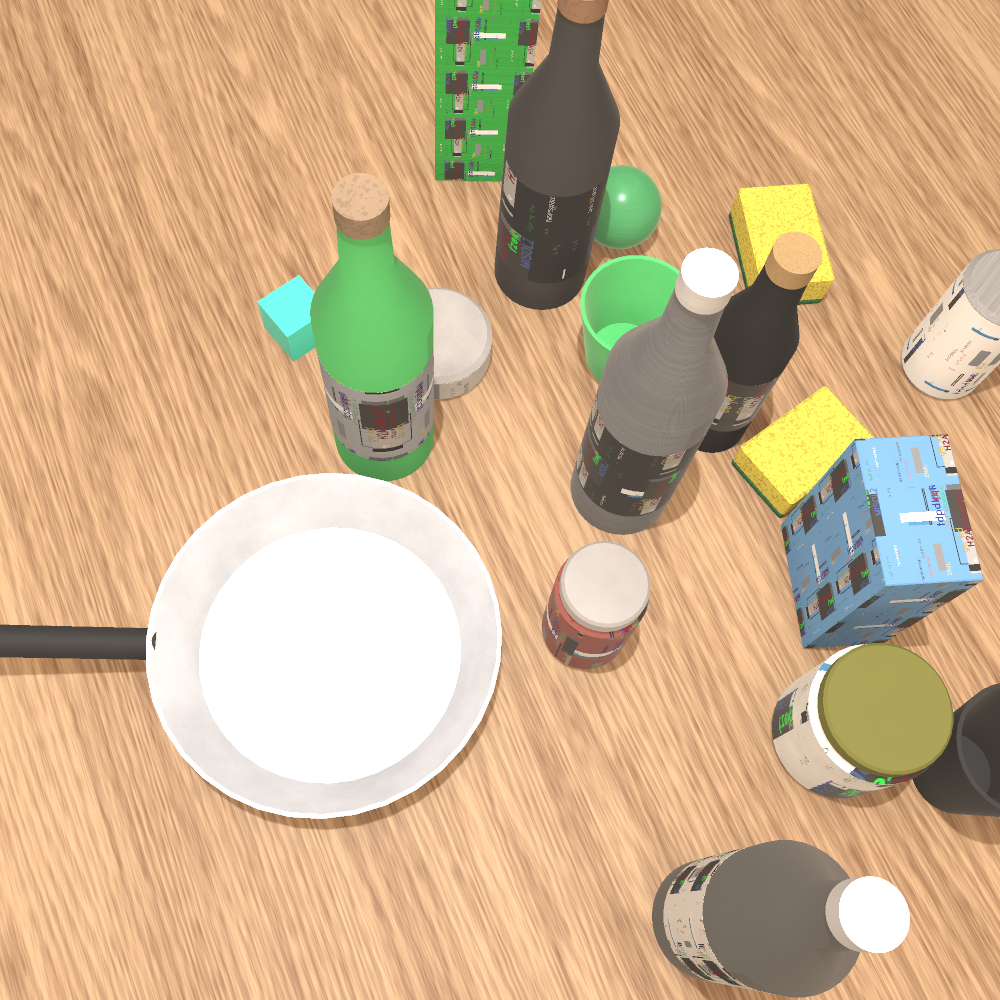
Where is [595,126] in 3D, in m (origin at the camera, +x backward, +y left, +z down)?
(-0.718, -0.062, -0.243)

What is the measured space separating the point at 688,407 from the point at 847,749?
0.766ft

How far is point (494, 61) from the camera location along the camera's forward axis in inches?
32.09

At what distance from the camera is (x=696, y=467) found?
0.860m

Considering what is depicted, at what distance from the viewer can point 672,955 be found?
2.313 ft

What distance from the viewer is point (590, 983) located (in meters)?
0.723

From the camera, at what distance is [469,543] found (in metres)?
0.780

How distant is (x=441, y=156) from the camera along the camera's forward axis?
91.4cm

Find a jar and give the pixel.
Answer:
[862, 721]

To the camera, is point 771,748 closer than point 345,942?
No

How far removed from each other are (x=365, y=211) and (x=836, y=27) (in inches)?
26.20

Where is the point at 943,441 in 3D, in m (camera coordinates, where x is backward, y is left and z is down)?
(-0.699, -0.281, -0.037)

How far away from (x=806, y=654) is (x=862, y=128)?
49.1cm

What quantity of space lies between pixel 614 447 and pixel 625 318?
8.59 inches

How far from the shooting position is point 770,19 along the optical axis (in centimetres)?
103.0

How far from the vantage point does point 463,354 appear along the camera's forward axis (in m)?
0.845

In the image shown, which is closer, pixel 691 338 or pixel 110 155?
pixel 691 338

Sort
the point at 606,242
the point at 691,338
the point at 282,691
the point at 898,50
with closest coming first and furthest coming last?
the point at 691,338 < the point at 282,691 < the point at 606,242 < the point at 898,50
